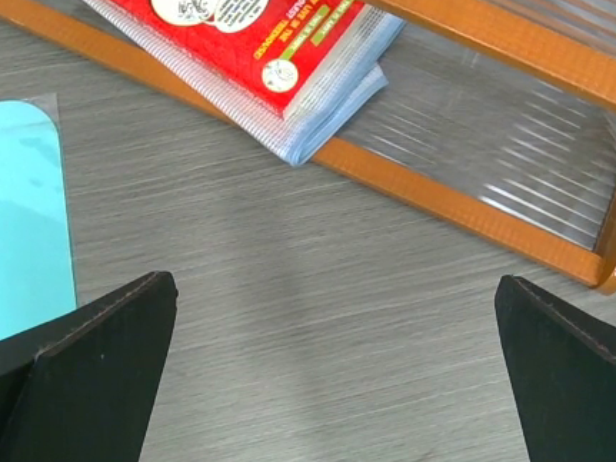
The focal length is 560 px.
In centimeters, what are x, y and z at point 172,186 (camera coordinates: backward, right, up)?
(-39.1, -9.3, 3.1)

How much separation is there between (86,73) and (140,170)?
0.273 ft

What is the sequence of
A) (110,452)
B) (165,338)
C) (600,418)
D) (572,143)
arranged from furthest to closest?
(572,143) > (165,338) > (110,452) > (600,418)

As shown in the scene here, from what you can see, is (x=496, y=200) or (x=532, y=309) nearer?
(x=532, y=309)

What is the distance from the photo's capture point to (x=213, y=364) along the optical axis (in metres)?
0.371

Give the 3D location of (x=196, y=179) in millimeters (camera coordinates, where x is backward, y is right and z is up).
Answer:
(-392, -76, 36)

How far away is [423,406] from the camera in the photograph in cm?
36.5

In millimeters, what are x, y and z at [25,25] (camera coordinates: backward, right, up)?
(-388, -193, 141)

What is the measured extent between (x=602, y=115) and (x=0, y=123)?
431 millimetres

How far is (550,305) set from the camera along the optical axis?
114 mm

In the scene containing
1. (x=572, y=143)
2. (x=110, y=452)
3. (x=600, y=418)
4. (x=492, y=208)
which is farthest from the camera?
(x=572, y=143)

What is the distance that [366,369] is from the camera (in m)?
0.369

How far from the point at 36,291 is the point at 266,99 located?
0.197 metres

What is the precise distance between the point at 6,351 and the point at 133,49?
330mm

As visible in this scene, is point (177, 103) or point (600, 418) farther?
point (177, 103)

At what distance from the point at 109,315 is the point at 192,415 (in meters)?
0.276

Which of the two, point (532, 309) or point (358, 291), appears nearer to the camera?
point (532, 309)

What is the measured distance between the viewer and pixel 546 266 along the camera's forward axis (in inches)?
14.40

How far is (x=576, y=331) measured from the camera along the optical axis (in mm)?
98

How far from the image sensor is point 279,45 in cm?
36.5

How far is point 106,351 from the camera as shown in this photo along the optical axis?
0.360 ft

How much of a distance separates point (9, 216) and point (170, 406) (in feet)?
0.552

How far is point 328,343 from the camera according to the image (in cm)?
37.2
